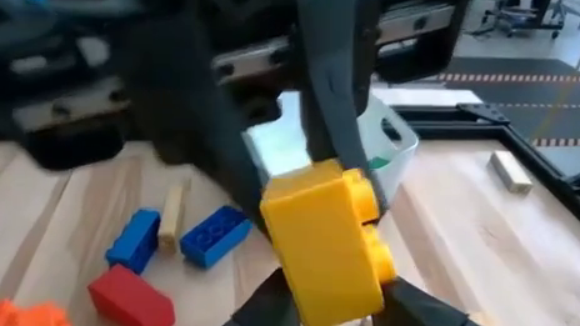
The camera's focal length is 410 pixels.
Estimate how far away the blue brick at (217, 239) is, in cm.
39.0
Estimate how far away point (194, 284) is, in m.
0.352
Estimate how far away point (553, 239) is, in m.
0.441
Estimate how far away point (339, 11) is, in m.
0.129
